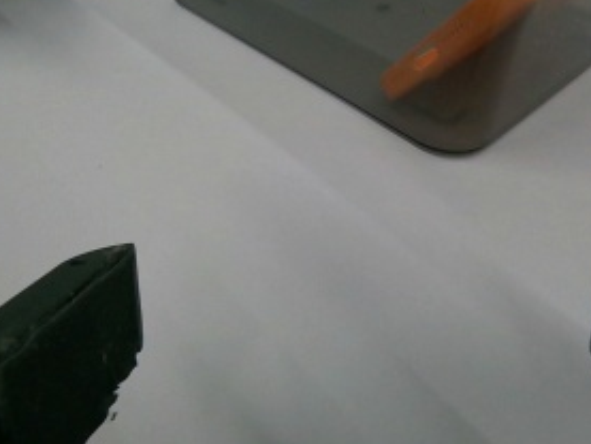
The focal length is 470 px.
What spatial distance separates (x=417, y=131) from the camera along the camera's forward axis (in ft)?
0.631

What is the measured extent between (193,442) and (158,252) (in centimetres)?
6.6

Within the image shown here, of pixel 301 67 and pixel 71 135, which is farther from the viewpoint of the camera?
pixel 301 67

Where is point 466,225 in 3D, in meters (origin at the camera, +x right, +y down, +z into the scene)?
(0.061, 0.001, 0.162)

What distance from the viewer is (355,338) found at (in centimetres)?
13.6

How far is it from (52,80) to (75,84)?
0.049 ft

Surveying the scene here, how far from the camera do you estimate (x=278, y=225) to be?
0.550ft

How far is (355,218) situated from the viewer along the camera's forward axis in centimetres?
16.7

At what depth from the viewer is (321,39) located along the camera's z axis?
9.85 inches

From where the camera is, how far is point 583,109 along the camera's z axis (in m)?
0.201

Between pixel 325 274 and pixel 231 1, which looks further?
pixel 231 1

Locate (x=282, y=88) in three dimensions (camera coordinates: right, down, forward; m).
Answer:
(-0.006, -0.064, 0.224)

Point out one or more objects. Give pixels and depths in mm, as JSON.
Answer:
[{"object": "box", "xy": [553, 65], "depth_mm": 185}]

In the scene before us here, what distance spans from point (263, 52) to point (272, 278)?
144mm

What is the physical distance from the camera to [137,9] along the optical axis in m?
0.290

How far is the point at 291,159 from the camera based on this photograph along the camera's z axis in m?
0.190

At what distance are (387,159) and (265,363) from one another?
0.097m

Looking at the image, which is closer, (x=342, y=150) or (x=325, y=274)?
(x=325, y=274)
